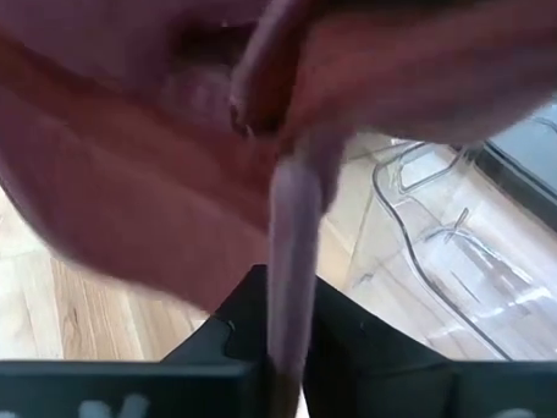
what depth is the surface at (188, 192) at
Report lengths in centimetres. Around 11.8 cm.
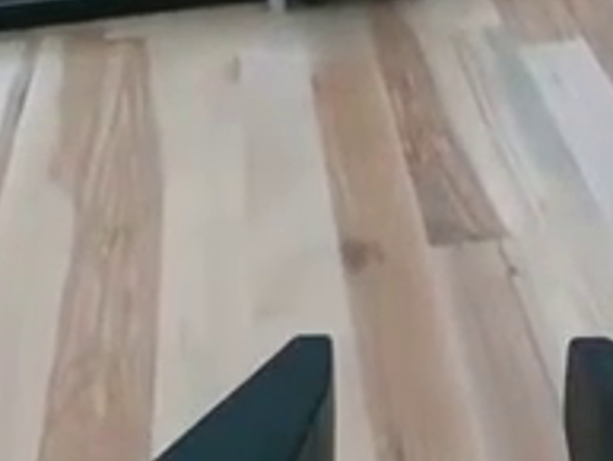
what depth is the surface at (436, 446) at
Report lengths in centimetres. Around 40.6 cm.
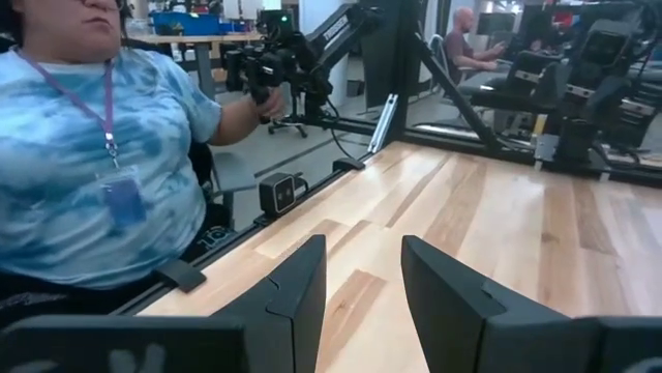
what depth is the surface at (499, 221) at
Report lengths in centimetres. Around 47.7 cm.
